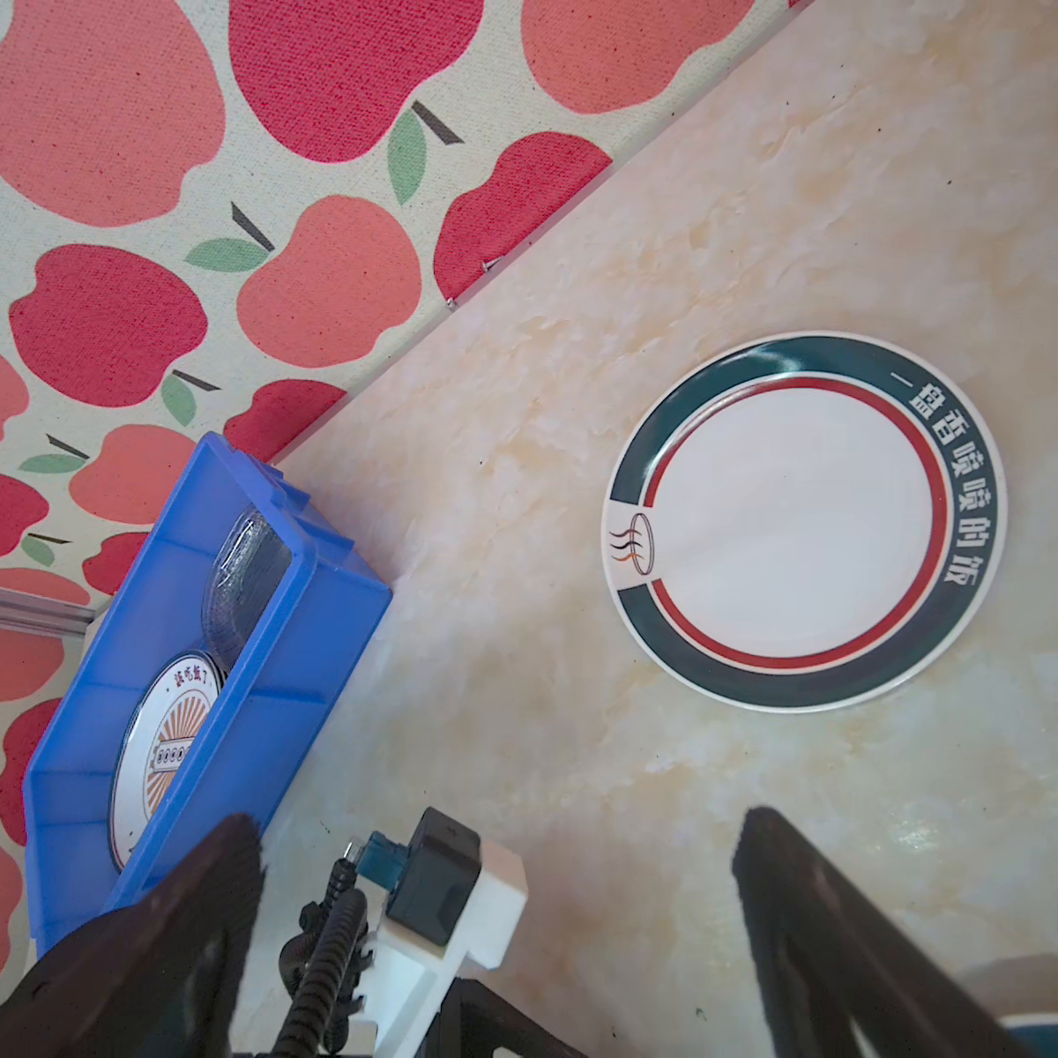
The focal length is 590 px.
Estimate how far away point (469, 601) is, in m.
0.42
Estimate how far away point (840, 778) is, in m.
0.26
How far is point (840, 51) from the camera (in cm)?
37.0
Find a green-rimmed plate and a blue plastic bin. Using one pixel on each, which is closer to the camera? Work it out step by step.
Green-rimmed plate: at (801, 534), depth ≈ 29.1 cm
Blue plastic bin: at (314, 629), depth ≈ 42.6 cm
Comparison: 29.1 < 42.6
Closer to the camera: green-rimmed plate
